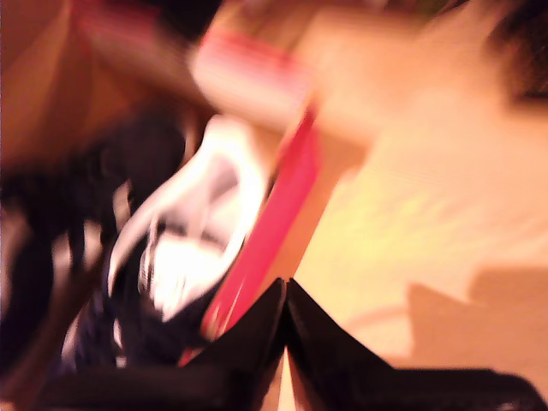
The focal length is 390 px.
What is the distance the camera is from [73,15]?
28.9 cm

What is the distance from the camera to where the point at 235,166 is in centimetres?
23.2

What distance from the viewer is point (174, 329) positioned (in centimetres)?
21.2

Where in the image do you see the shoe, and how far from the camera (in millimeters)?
[184,258], 218 millimeters

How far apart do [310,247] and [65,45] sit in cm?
24.2

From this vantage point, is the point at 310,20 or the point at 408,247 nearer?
the point at 408,247

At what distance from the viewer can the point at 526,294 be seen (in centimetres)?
28.1

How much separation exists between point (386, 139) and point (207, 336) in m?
0.234

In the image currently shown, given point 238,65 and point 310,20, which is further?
point 310,20

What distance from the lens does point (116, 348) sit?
217mm

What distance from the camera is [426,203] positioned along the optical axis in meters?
0.321

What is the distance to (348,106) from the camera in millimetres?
372

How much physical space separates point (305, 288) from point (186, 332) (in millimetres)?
118

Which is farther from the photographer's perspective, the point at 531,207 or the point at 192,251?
the point at 531,207

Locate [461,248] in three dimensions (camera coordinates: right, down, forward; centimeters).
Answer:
(14.1, 3.3, 30.2)

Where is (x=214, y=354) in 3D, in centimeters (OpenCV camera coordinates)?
(-1.4, 3.2, 8.3)

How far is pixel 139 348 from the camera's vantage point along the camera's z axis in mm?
213

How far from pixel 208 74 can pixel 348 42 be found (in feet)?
0.663
